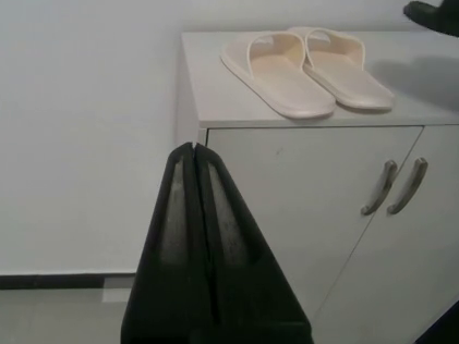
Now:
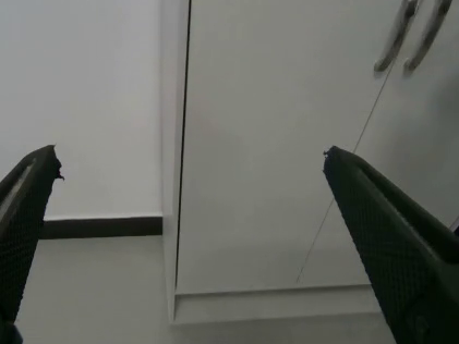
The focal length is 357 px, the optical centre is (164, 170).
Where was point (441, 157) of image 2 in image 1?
[419, 265]
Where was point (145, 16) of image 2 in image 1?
[162, 118]
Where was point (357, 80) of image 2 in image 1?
[345, 219]
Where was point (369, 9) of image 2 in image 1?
[356, 177]
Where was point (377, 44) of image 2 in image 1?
[363, 197]
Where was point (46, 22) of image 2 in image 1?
[72, 123]
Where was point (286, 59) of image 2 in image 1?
[285, 210]
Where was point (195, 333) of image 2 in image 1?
out of view
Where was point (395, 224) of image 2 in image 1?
on the gripper
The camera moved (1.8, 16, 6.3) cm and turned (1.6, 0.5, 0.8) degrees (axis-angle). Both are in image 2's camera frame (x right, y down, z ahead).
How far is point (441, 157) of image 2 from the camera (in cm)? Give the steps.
In image 1: (419, 265)
Lens distortion: too large to triangulate
Estimated depth ≈ 43.4 cm
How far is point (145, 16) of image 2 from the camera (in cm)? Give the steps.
In image 1: (162, 118)
Lens distortion: small
Corrected for the turn = (162, 118) rotated by (-1.6, -0.5, -0.8) degrees = (158, 128)
Parallax in y = 128 - 16 = 112 px
Pixels from centre = 128 - 170 = -42 px
Depth = (focal length · move down - pixels from centre · move ahead) / parallax = (357 · 16 - (-42) · 6.3) / 112 = (5712 - (-264.6)) / 112 = 5976.6 / 112 = 53.4 cm
